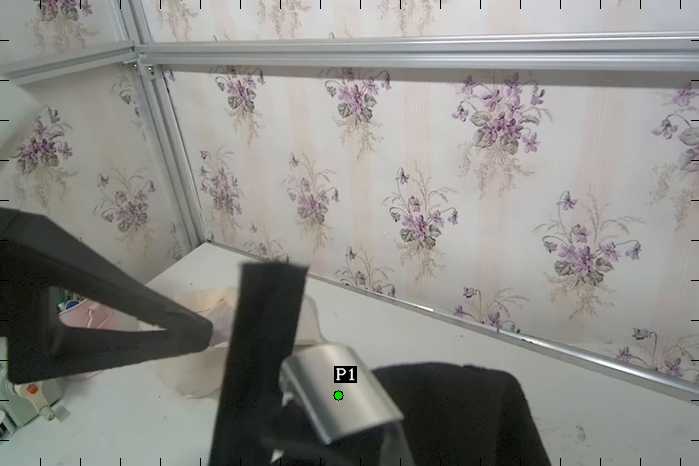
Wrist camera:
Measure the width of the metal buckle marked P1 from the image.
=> 1.5 centimeters
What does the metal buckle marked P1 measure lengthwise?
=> 2.2 centimeters
